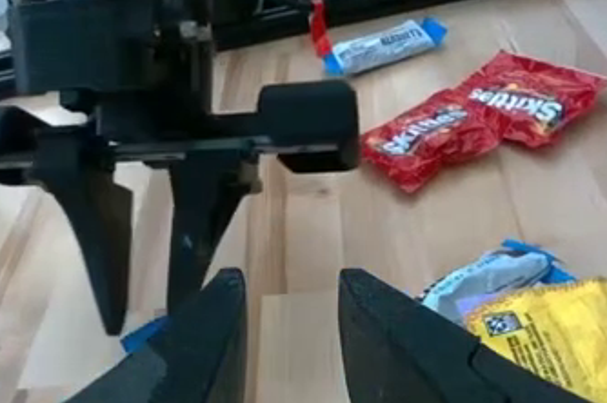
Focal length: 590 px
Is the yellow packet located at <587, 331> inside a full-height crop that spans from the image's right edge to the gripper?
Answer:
yes
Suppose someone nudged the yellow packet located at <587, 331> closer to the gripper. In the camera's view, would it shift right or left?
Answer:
left
